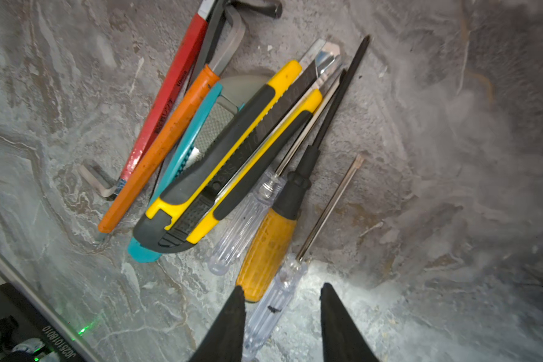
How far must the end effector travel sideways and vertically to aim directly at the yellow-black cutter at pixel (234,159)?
left 0.026 metres; up 0.041 metres

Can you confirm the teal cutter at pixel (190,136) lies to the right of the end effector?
nope

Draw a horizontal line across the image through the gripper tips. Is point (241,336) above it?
nope

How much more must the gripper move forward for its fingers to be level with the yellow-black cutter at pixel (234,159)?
0.058 metres

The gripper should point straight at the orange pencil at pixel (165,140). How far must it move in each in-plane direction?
left 0.075 metres; up 0.048 metres

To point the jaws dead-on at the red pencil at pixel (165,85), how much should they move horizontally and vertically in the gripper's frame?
left 0.080 metres; up 0.078 metres

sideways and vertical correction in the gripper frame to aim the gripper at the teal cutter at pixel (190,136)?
left 0.053 metres; up 0.053 metres

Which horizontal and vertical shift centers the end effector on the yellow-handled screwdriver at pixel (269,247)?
left 0.004 metres; up 0.000 metres

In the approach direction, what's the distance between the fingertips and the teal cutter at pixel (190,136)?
0.065 metres

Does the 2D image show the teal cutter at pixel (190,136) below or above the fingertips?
above

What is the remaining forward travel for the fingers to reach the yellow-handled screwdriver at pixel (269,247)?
0.029 metres

